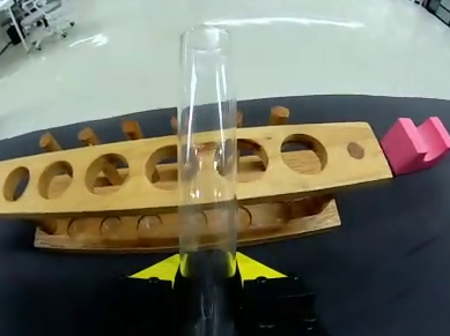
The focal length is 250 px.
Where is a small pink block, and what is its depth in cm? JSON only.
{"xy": [413, 147], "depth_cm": 16.3}
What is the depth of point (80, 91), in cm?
147.7
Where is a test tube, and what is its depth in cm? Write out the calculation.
Location: (208, 149)
Edge pixels: (179, 226), (235, 226)
Size in pixels = 235 - 179 = 56 px
True size ≈ 2.2 cm
Depth = focal length · true size / size in pixels = 250 · 2.2 / 56 = 9.8 cm
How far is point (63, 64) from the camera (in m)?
1.717
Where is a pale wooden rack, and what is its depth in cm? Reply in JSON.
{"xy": [95, 198], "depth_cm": 9.6}
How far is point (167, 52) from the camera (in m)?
1.684
